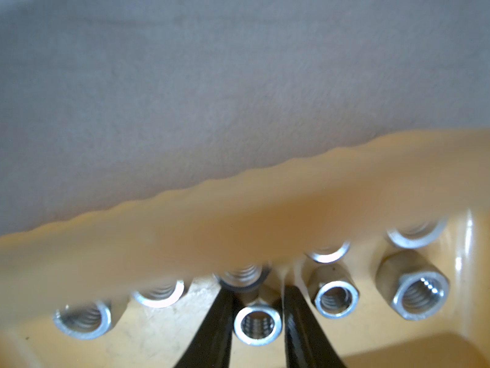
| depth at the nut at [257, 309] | 8.5 centimeters |
